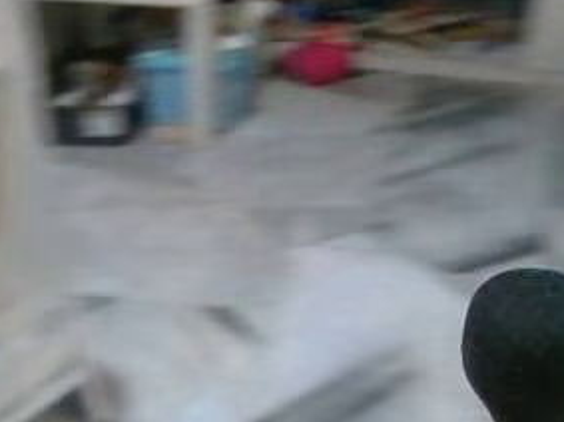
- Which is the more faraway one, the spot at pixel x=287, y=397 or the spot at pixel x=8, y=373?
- Looking at the spot at pixel x=287, y=397 and the spot at pixel x=8, y=373, the one further back is the spot at pixel x=287, y=397.
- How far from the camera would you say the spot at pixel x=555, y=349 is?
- Seen from the camera, the spot at pixel x=555, y=349 lies at a depth of 0.089m.
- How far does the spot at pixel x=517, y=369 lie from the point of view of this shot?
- In camera coordinates, the spot at pixel x=517, y=369 has a depth of 0.095m.
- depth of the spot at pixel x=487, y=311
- The range from the camera to the spot at pixel x=487, y=311 is 0.103m.
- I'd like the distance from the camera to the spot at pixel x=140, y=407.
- The distance from the camera to the spot at pixel x=140, y=407 is 1.065m.
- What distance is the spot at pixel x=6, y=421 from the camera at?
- The depth of the spot at pixel x=6, y=421 is 0.726m.
